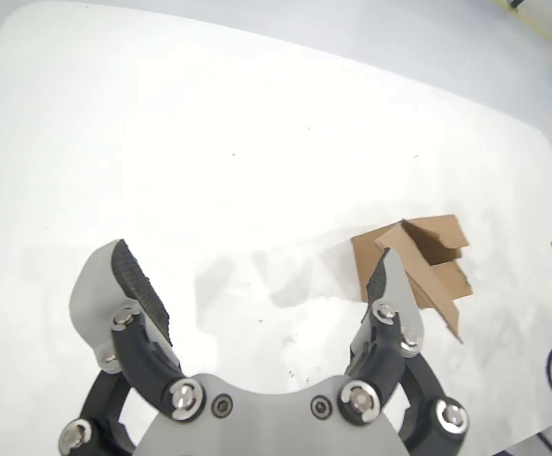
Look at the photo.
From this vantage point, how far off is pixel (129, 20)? 10.8 inches from the camera.
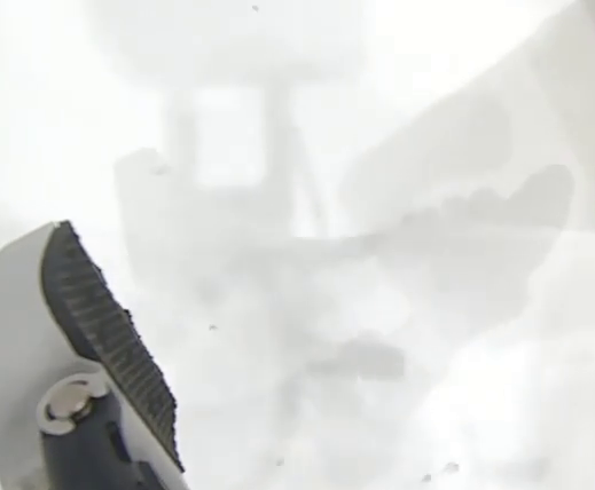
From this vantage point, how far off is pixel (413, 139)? 6.2 inches from the camera.
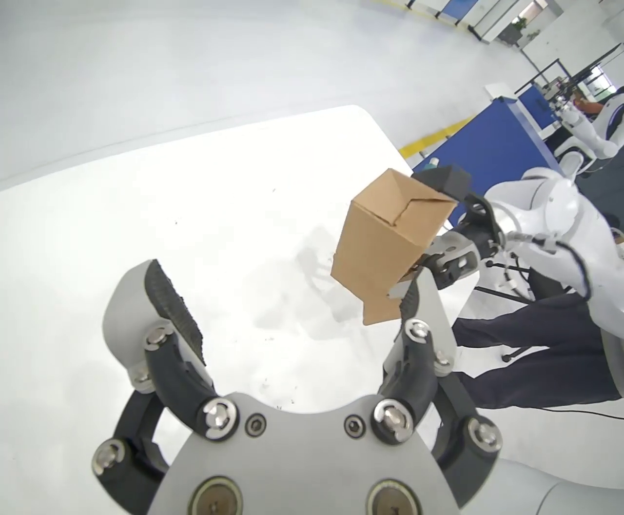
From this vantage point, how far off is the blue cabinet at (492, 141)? 41.8 inches from the camera.
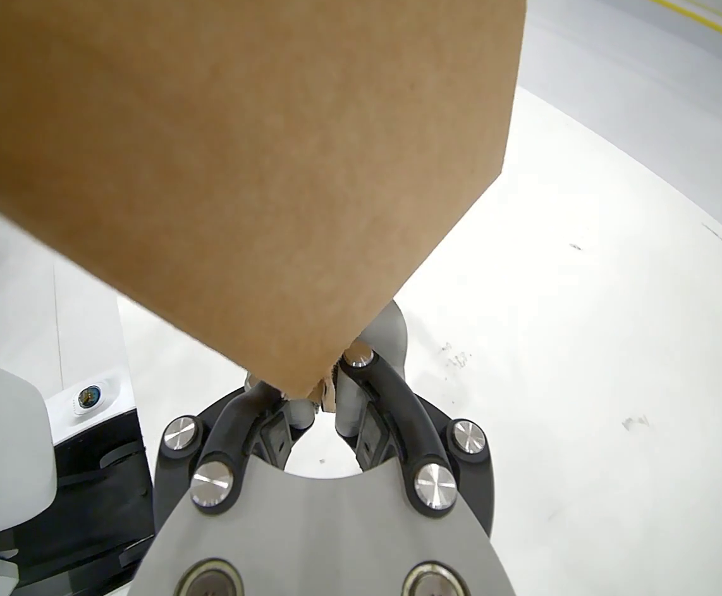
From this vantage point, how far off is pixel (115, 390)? 23.0 inches from the camera.
